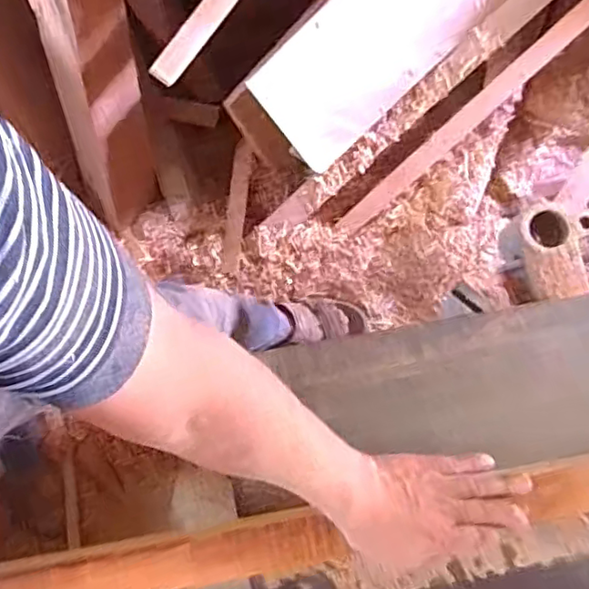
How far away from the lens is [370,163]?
1214mm

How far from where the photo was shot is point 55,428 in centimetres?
121.6

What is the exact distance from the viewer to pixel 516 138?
1.347 metres

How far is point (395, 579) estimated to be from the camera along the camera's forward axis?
0.610 m

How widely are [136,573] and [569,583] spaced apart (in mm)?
434

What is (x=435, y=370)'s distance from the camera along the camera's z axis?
2.159 feet

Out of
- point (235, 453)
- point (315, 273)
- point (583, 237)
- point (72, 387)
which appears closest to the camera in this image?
point (72, 387)

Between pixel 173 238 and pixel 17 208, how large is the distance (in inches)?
44.00

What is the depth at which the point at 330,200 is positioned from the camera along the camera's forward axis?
50.56 inches

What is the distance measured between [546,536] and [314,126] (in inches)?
29.68

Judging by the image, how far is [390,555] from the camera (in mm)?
530

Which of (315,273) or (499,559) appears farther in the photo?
(315,273)

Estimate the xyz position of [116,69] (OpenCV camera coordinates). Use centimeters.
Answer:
(-32.6, -40.5, 109.5)

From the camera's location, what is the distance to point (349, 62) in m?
1.096

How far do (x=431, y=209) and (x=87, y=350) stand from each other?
107.5 cm

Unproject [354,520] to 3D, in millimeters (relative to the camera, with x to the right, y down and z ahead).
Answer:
(47, 185, 495)

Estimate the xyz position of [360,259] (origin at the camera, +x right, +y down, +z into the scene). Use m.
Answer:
(0.128, -0.067, 1.259)

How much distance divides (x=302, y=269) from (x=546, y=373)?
64.9 centimetres

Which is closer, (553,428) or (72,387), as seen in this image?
(72,387)

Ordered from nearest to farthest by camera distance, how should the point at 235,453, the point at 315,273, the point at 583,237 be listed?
the point at 235,453 → the point at 583,237 → the point at 315,273

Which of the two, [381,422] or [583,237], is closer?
[381,422]

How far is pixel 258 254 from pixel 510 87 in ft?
1.836

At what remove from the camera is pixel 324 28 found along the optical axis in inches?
42.43
